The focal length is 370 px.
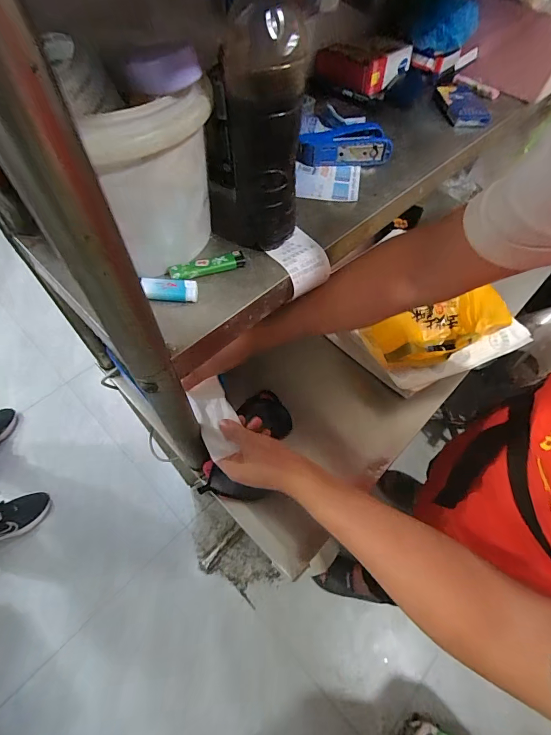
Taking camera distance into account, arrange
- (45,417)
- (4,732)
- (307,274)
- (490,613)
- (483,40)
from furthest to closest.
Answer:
1. (45,417)
2. (4,732)
3. (483,40)
4. (307,274)
5. (490,613)

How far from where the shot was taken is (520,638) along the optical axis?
10.38 inches

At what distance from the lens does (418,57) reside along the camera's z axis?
608mm

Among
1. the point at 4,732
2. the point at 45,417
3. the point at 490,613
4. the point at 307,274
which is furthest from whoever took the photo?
the point at 45,417

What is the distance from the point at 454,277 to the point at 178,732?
4.337 ft

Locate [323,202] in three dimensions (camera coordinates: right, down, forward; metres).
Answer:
(0.060, -0.206, 0.460)

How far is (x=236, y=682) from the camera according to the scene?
1063mm

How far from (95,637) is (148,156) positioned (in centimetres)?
134.4

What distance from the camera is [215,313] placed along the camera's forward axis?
36.2 centimetres

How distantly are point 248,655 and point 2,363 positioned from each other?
1391 mm

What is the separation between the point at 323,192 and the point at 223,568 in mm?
1153

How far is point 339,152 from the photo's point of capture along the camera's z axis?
489mm

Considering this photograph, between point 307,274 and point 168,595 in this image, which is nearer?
point 307,274

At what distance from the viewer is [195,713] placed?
3.350 feet

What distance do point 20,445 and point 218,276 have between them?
1.312m

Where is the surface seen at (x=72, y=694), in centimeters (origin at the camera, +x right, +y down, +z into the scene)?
(-56.3, 90.8, 102.4)

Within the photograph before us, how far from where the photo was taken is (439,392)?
2.108 ft

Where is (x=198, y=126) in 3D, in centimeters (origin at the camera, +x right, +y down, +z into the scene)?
(-6.1, -19.1, 29.2)

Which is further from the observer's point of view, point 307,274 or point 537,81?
point 537,81

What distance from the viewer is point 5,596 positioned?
3.688ft

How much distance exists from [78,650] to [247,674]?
499 millimetres

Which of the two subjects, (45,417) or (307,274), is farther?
(45,417)

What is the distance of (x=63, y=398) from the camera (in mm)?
1414
